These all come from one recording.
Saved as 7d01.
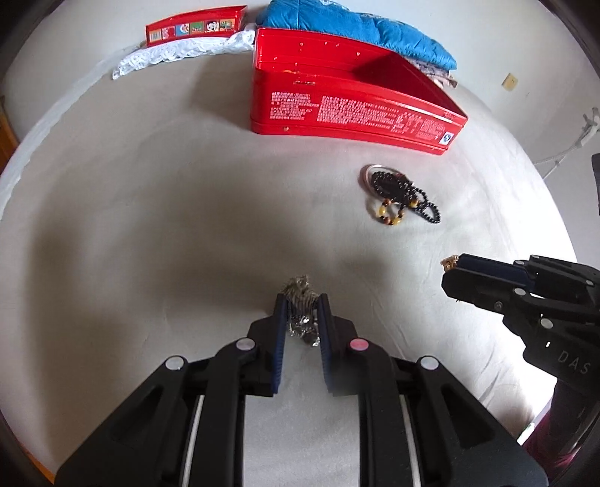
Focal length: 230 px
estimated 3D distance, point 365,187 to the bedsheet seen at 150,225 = 17.6 centimetres
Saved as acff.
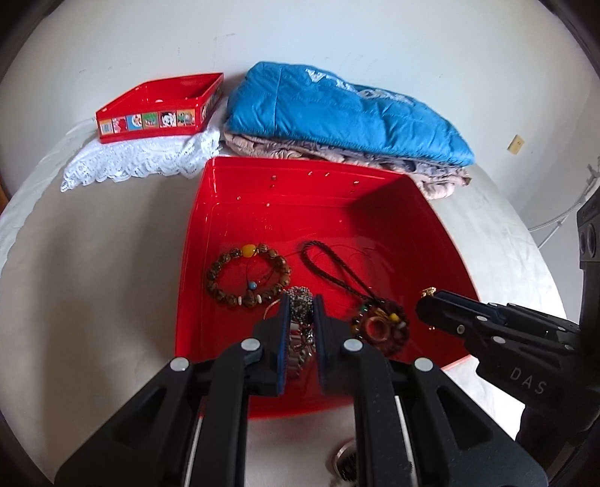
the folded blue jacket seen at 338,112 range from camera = 30.3 centimetres
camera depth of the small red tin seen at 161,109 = 27.5 centimetres
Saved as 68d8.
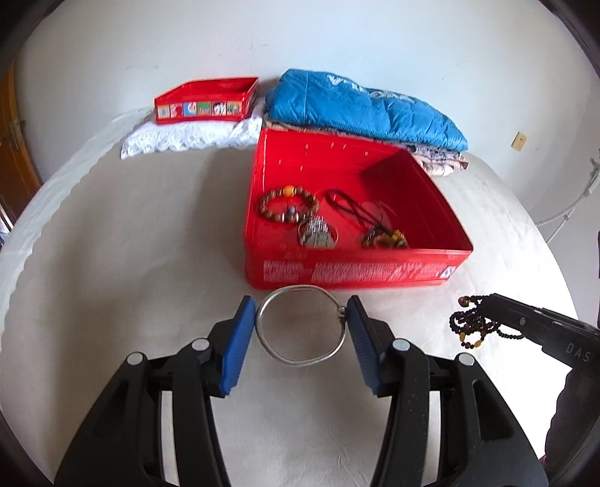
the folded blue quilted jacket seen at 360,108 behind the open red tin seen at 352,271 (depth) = 18.4 centimetres
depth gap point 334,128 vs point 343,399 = 24.4 centimetres
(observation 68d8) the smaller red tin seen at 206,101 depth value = 38.8 centimetres
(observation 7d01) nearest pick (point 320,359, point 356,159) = point 320,359
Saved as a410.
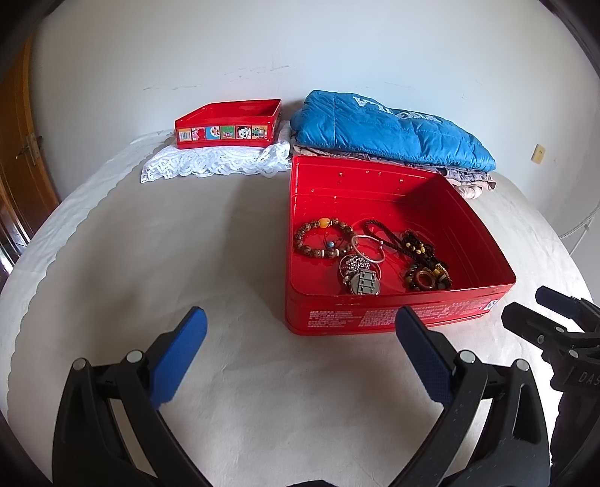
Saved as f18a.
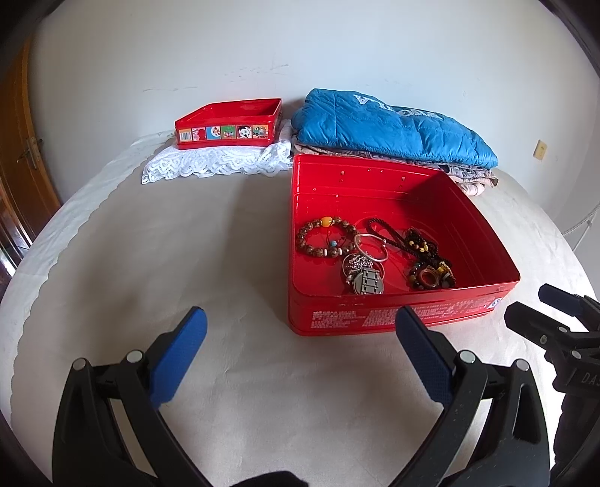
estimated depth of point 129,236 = 26.8 centimetres
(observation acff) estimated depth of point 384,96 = 35.2 centimetres
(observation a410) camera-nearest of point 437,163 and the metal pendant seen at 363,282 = the metal pendant seen at 363,282
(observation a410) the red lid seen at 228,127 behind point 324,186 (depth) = 6.8 centimetres
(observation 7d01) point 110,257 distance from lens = 12.5 centimetres
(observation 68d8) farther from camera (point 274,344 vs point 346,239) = point 346,239
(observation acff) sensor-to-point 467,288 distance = 18.1 centimetres
